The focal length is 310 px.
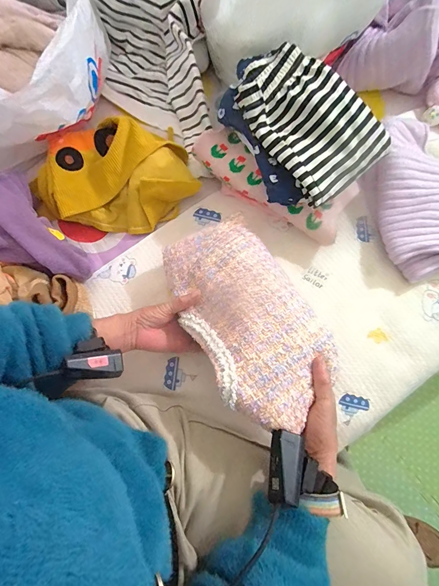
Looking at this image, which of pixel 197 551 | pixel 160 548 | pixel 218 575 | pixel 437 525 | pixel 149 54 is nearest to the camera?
pixel 160 548

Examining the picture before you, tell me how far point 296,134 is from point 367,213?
207mm

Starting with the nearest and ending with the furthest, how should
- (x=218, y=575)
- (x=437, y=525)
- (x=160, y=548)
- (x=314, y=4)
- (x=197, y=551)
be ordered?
(x=160, y=548), (x=218, y=575), (x=197, y=551), (x=314, y=4), (x=437, y=525)

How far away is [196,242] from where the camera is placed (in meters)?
0.492

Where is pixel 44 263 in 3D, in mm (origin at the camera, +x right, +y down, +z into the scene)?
(-263, -45, 471)

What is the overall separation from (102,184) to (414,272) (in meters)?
0.537

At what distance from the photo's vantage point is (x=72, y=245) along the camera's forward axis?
0.529m

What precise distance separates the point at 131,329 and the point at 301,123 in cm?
38.1

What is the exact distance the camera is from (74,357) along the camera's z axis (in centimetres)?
36.9

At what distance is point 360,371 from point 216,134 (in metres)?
0.458

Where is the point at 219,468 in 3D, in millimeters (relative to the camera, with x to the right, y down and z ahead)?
(0, 217, 388)

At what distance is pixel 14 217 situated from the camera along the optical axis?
1.505ft

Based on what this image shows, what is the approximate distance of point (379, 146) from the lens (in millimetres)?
464

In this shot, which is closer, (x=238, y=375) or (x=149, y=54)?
(x=238, y=375)

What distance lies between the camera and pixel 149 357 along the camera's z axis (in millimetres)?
505

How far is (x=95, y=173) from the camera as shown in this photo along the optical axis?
1.757 feet

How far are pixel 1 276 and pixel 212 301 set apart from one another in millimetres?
316

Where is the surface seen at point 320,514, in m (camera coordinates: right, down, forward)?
(0.108, 0.237, 0.335)

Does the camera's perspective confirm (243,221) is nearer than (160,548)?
No

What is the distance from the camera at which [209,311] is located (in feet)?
1.446

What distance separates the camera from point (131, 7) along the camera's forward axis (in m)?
0.609

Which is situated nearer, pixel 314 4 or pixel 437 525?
pixel 314 4

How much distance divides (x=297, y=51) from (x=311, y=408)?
486 millimetres
